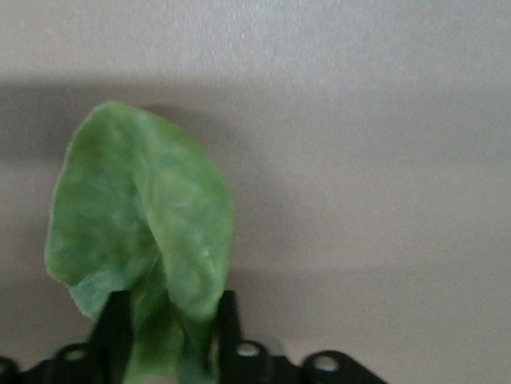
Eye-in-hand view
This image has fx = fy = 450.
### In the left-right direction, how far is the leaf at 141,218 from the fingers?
Left 9 millimetres

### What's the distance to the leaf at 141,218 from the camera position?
Roughly 150 millimetres

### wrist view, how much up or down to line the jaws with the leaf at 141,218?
Up 38 millimetres

